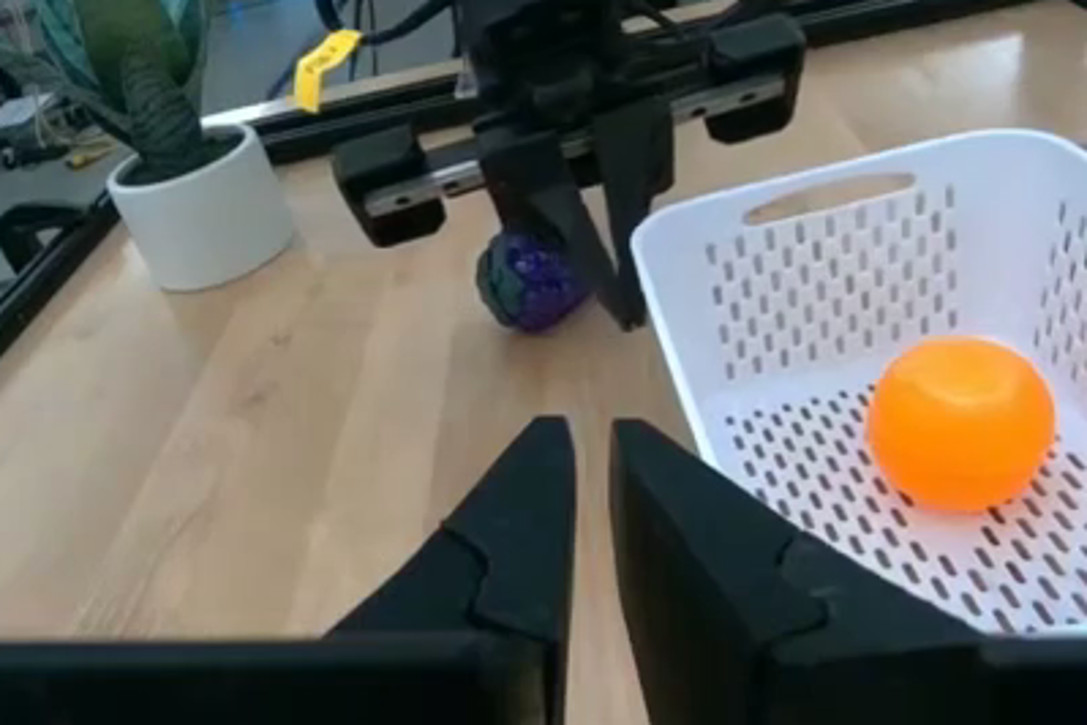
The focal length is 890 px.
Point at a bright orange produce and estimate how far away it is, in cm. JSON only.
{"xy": [960, 415], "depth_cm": 26.5}
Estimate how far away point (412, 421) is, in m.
0.393
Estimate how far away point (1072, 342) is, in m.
0.299
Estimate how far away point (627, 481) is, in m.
0.091
